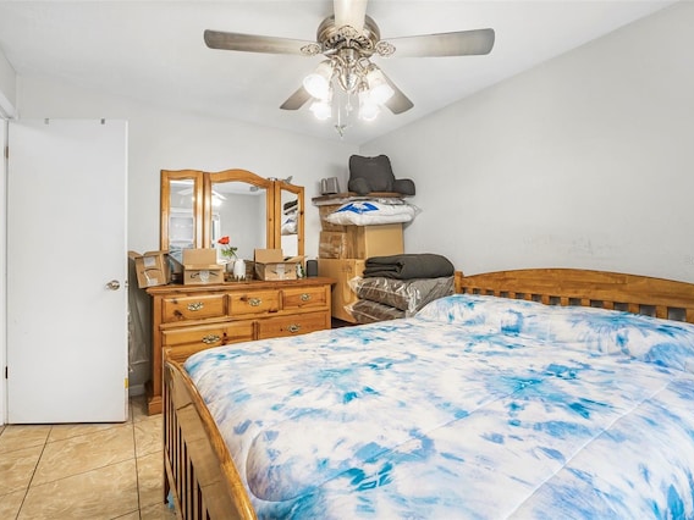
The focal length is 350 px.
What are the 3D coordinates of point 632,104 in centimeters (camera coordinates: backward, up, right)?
(-194, 85, 156)

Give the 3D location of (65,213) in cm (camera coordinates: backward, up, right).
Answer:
(-224, 31, -188)

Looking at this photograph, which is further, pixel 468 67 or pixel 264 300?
pixel 264 300

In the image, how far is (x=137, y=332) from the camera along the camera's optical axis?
2.82m

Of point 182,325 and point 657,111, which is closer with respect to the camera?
point 657,111

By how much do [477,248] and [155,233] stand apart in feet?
8.67

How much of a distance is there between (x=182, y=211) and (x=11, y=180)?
108 centimetres

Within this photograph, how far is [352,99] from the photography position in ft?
8.92

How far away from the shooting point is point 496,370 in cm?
132

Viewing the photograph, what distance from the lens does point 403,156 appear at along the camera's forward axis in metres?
3.40

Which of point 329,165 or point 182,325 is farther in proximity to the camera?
point 329,165

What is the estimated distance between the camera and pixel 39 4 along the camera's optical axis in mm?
1702

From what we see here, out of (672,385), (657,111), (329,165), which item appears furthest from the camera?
(329,165)

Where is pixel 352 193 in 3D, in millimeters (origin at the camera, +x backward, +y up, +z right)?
(-3268, 630, 48)

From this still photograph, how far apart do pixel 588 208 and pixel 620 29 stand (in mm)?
983

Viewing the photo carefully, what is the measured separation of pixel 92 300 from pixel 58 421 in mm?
834

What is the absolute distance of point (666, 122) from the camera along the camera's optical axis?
6.00 ft

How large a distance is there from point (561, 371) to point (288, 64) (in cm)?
229

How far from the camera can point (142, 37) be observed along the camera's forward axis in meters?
1.96

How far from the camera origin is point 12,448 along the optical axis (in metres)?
1.98

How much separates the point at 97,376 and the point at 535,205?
10.5 ft

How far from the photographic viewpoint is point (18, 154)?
2.17 m

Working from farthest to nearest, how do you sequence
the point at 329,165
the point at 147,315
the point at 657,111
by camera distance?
the point at 329,165 → the point at 147,315 → the point at 657,111
